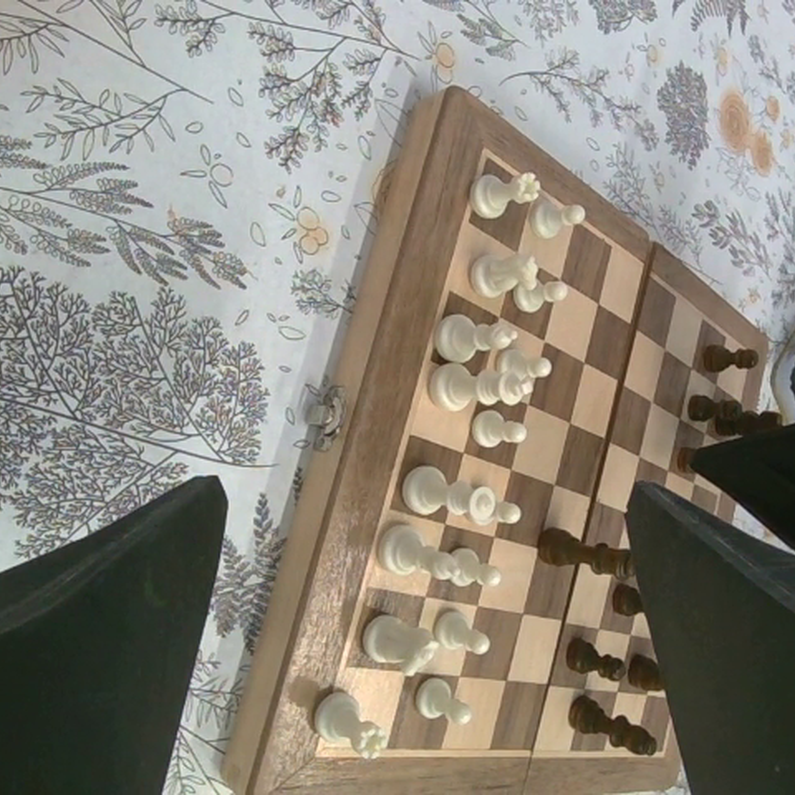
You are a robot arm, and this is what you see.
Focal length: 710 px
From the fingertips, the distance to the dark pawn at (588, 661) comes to 0.24 meters.
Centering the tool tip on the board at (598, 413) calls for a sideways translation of 0.08 meters right.
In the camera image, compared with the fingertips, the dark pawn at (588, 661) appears lower.
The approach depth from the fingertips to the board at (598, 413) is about 0.14 meters.
